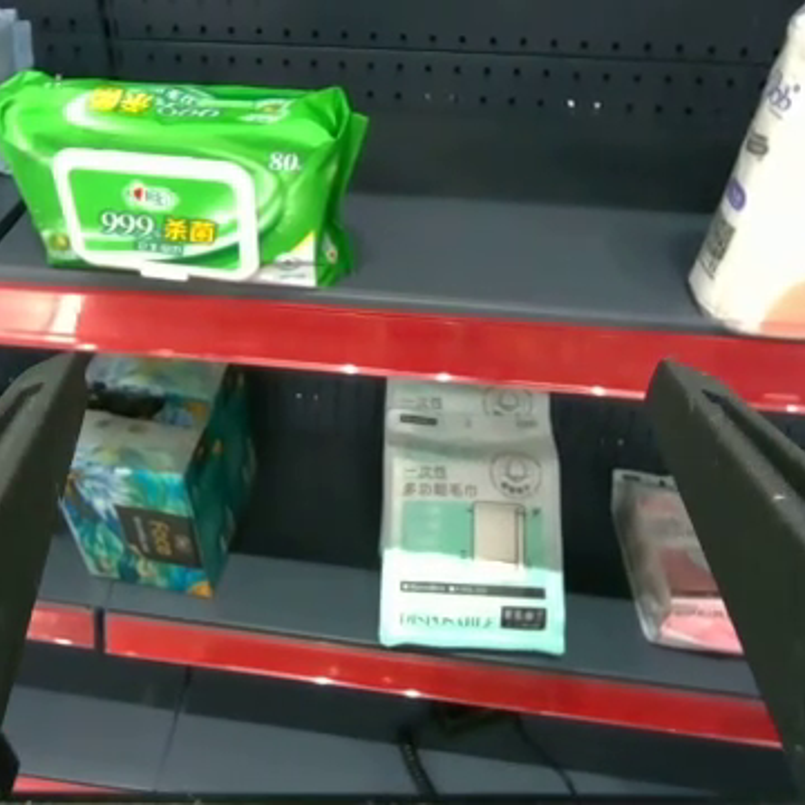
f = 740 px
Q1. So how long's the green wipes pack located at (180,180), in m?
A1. 0.182 meters

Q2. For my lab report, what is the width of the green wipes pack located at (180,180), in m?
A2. 0.104 meters

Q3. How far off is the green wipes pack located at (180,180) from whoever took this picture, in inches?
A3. 15.4 inches

